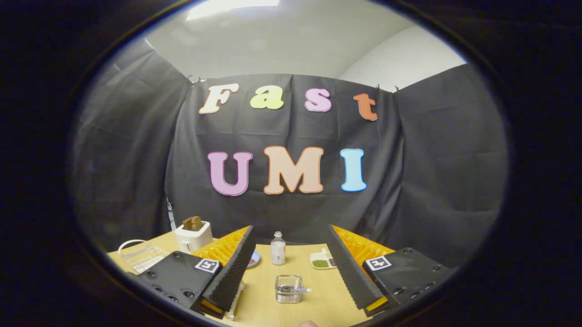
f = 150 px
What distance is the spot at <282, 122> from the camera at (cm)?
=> 97.6 cm
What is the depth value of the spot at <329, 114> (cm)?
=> 101.8 cm
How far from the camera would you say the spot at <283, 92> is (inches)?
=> 40.1 in
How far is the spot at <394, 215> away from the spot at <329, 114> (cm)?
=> 100.7 cm
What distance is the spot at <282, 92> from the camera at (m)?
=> 1.021 m
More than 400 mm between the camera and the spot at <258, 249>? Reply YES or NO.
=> YES
